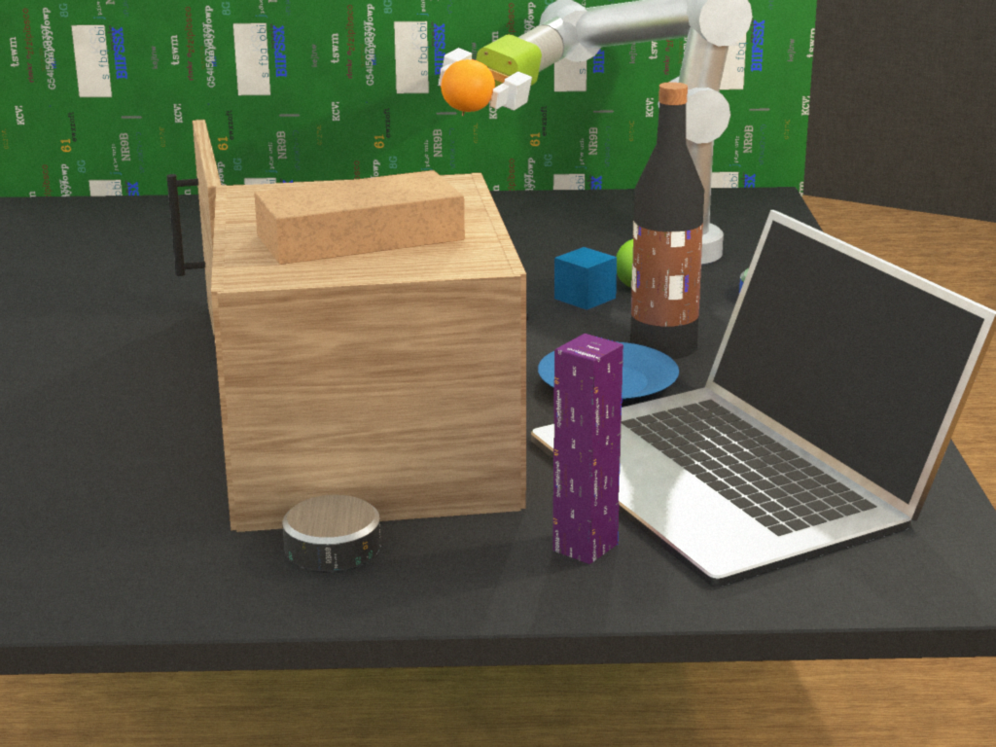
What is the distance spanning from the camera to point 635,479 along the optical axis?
154.7 centimetres

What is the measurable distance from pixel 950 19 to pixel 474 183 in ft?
10.176

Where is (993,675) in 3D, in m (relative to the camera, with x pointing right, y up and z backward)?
(0.776, -0.473, -2.570)

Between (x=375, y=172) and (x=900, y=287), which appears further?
(x=375, y=172)

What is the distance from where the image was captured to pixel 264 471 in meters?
1.464

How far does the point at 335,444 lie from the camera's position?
4.800 ft

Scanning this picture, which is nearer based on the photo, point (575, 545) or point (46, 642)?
point (46, 642)

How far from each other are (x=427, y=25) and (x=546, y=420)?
0.822 m

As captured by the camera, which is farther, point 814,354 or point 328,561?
point 814,354

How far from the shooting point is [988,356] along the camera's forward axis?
3.707 metres

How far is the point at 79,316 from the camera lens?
1960mm

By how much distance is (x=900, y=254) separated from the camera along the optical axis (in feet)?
14.183

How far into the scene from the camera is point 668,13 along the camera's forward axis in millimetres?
2034

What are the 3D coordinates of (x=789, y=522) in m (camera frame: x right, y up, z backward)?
(0.260, -0.133, -1.467)

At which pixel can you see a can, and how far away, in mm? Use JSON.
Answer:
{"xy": [332, 533], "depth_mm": 1410}

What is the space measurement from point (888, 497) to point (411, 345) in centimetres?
45.9

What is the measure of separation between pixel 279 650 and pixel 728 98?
4.254 ft

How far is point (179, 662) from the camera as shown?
1.330 meters
